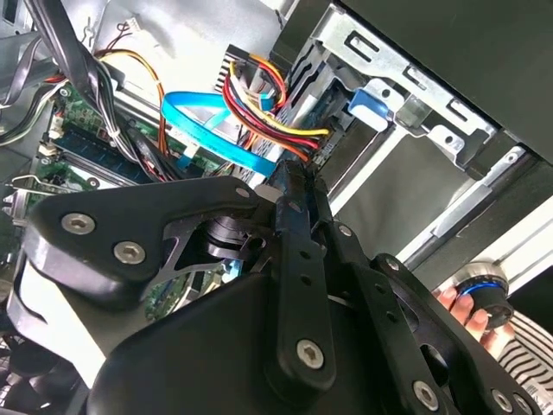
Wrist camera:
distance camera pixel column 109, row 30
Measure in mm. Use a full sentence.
Pixel column 109, row 30 is at a depth of 258 millimetres.
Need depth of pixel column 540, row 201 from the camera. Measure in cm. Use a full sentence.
Pixel column 540, row 201 sits 14.4 centimetres from the camera.
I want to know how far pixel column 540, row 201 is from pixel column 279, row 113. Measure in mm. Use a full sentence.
As the crow flies, pixel column 540, row 201 to pixel column 279, row 113 is 135 millimetres.
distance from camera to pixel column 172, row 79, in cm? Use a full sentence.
Measured from the camera, pixel column 172, row 79 is 28.6 centimetres away.
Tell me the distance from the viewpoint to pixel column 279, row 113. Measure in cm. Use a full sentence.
Pixel column 279, row 113 has a depth from the camera of 20.2 centimetres.
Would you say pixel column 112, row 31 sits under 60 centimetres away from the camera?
yes
